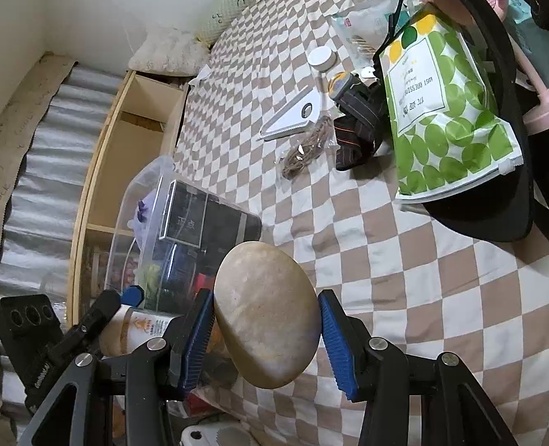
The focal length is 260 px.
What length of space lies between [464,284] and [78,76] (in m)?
1.677

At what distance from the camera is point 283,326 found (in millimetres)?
99

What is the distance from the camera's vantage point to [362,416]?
0.669 feet

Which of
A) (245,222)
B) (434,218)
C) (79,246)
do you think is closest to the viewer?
(434,218)

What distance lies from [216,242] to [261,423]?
0.993ft

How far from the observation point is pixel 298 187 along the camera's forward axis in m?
0.381

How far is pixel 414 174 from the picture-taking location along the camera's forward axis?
0.195 meters

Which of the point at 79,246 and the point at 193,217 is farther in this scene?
the point at 79,246

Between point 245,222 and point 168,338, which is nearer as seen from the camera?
point 168,338

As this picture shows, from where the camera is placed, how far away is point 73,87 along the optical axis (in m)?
0.880

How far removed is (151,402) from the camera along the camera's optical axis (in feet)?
0.157

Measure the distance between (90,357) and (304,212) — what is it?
32.2 centimetres

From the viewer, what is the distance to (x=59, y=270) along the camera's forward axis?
0.719 meters

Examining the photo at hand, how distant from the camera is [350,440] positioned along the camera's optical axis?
0.203 metres

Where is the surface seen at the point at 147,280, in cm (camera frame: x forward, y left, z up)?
(27.9, 15.5, -7.0)

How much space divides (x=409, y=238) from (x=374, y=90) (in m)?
0.162

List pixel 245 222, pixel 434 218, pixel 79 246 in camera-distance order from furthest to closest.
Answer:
pixel 79 246 → pixel 245 222 → pixel 434 218

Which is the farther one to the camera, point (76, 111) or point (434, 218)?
point (76, 111)

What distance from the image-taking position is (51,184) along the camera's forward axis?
2.523 feet

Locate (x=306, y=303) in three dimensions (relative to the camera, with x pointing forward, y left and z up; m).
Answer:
(0.107, -0.014, -0.035)

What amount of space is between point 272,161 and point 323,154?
0.126 meters

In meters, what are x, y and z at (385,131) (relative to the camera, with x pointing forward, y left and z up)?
(0.244, -0.120, 0.099)

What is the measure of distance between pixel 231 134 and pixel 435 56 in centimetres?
53.0
